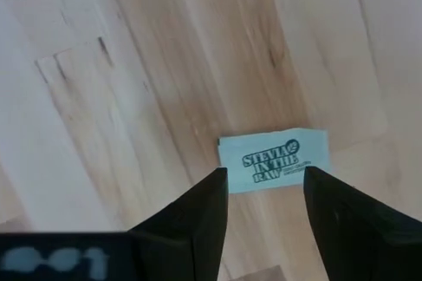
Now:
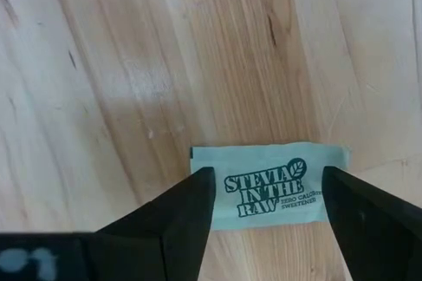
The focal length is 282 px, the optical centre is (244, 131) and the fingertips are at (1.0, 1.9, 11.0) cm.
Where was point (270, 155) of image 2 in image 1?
[273, 139]
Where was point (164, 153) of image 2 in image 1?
[204, 142]
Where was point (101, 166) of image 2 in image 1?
[165, 154]
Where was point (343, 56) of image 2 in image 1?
[320, 70]
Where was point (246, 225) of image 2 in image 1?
[260, 188]
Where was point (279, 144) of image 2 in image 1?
[279, 131]
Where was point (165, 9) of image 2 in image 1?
[201, 51]
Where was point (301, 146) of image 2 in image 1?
[294, 131]
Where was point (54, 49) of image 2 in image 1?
[135, 82]
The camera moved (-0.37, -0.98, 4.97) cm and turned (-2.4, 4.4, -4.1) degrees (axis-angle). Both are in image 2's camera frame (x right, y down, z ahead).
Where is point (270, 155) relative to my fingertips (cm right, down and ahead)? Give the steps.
Same point in image 1: (273, 139)
Lens distortion: small
Without the rotation = (273, 139) rotated by (2.4, -4.4, 4.1) degrees = (251, 128)
Shift in y = 128 - 155 = -27 px
Pixels from centre = 128 - 131 = -3 px
Depth = (focal length * move down - pixels from centre * move ahead) / shift = (282 * (-0.98) - (-3) * 4.97) / (-27) = (-276.36 - (-14.91)) / (-27) = -261.45 / (-27) = 9.7 cm
Right of the camera = (x - centre x) * depth / focal length = (270 - 244) * 9.7 / 282 = 0.9 cm
Down from the camera = (y - centre y) * depth / focal length = (155 - 131) * 9.7 / 282 = 0.8 cm
From the fingertips = (right, down, depth) - fingertips = (0.9, 0.8, 9.7) - (1.0, 1.9, 11.0) = (-0.1, -1.1, -1.3) cm
Is that point where the fingertips would close? maybe
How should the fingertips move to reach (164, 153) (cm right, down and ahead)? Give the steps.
Same point in image 1: (204, 142)
Lens distortion: small
Without the rotation = (204, 142) rotated by (2.4, -4.4, 4.1) degrees = (181, 127)
Shift in y = 127 - 153 = -26 px
Pixels from centre = 127 - 131 = -4 px
Depth = (focal length * move down - pixels from centre * move ahead) / shift = (282 * (-0.98) - (-4) * 4.97) / (-26) = (-276.36 - (-19.88)) / (-26) = -256.48 / (-26) = 9.9 cm
Right of the camera = (x - centre x) * depth / focal length = (164 - 244) * 9.9 / 282 = -2.8 cm
Down from the camera = (y - centre y) * depth / focal length = (153 - 131) * 9.9 / 282 = 0.8 cm
From the fingertips = (right, down, depth) - fingertips = (-2.8, 0.8, 9.9) - (1.0, 1.9, 11.0) = (-3.8, -1.1, -1.1) cm
Is that point where the fingertips would close? maybe
